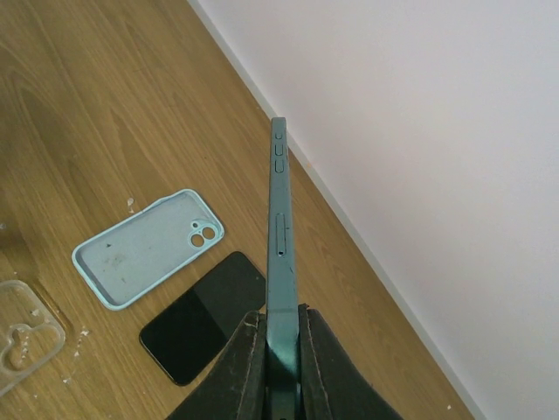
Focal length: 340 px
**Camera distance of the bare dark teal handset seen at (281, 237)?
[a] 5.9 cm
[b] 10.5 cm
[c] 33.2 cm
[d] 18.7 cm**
b

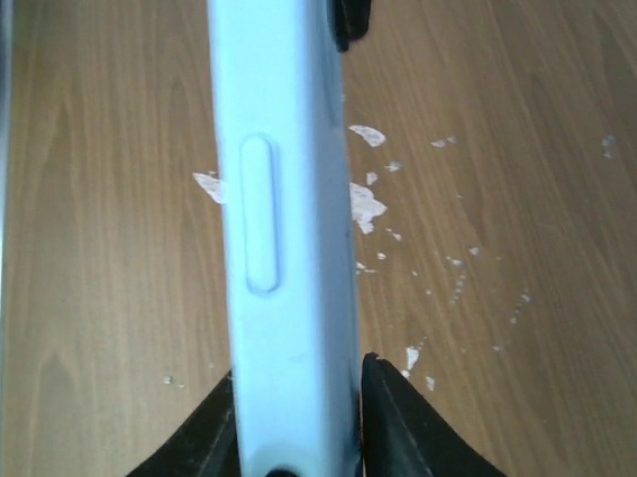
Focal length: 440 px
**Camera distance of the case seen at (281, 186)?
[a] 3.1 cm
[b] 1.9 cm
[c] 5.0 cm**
c

